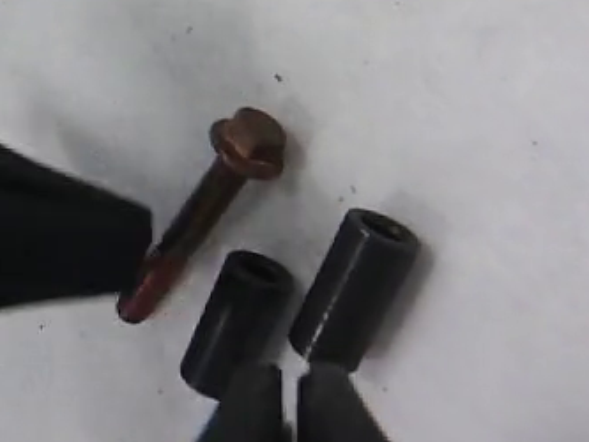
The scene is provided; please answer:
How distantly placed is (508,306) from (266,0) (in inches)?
3.80

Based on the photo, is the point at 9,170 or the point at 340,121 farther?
the point at 340,121

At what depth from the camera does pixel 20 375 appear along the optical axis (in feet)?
0.910

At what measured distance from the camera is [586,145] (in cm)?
17.2

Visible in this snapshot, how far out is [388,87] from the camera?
0.198 metres

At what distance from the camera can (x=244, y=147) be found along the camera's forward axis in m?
0.205

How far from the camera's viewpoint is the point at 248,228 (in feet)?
0.730

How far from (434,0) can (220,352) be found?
9.6cm

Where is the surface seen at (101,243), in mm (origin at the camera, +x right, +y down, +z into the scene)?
(-40, 5, 179)

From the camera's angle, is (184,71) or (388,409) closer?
(388,409)

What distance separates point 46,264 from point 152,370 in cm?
7.8

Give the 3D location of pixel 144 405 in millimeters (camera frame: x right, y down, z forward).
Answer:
(-42, 52, 246)

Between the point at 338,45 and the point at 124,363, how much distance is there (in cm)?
11.1

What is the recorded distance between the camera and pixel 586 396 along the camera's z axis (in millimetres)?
174

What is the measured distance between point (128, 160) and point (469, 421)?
0.393ft

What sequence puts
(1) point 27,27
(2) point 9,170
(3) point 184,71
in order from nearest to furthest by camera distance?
(2) point 9,170, (3) point 184,71, (1) point 27,27

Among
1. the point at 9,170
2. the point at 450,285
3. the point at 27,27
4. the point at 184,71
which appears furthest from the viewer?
the point at 27,27

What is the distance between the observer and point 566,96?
17.4cm

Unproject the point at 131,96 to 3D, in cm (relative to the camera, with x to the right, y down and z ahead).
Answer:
(-4.6, -3.6, 24.6)

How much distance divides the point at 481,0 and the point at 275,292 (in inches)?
3.18

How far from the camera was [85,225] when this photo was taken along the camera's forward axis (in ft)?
0.578

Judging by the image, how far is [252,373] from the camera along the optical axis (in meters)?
0.111

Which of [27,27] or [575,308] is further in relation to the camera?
[27,27]
